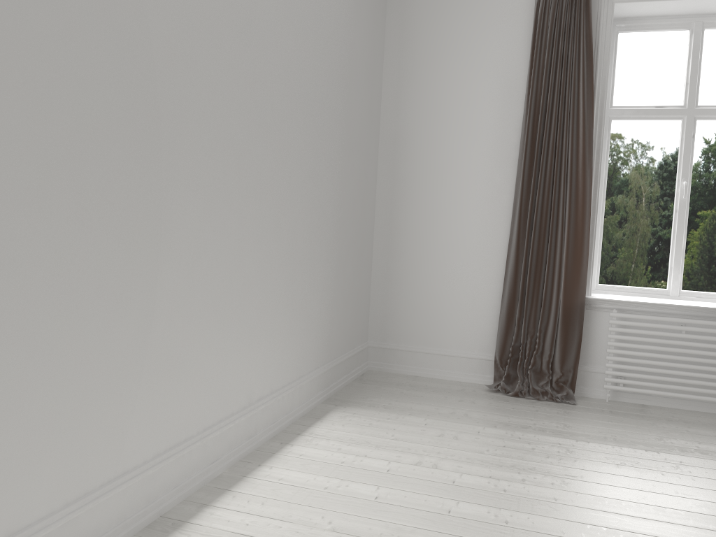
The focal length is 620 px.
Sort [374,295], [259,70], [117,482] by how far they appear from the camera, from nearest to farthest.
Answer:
[117,482] < [259,70] < [374,295]

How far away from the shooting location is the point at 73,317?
1.74 m

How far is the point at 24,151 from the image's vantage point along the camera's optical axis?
5.07 feet

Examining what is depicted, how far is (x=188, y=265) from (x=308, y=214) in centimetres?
116

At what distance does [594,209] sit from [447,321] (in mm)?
1257

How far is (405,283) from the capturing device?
454cm

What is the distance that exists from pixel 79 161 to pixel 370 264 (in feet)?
9.82

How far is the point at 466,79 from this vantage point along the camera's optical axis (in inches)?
171

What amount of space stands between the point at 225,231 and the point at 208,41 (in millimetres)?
725

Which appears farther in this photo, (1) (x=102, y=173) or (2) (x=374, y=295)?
(2) (x=374, y=295)

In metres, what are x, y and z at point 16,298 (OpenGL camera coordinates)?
(-0.85, -0.08, -1.55)

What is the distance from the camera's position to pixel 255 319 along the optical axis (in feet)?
9.29

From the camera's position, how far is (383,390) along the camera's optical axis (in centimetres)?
406

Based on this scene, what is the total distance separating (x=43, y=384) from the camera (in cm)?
165

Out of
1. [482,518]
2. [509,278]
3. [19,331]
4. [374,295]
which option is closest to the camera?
[19,331]

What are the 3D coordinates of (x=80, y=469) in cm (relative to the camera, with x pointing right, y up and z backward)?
(-81, -59, -181)

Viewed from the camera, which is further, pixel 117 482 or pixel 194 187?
pixel 194 187

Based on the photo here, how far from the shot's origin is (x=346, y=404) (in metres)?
3.69

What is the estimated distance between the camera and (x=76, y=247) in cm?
173

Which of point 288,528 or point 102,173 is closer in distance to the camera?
point 102,173

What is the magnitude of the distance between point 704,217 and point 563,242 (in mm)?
1044

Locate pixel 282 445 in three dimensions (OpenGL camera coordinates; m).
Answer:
(-0.36, -0.84, -2.94)

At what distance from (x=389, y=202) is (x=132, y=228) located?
109 inches
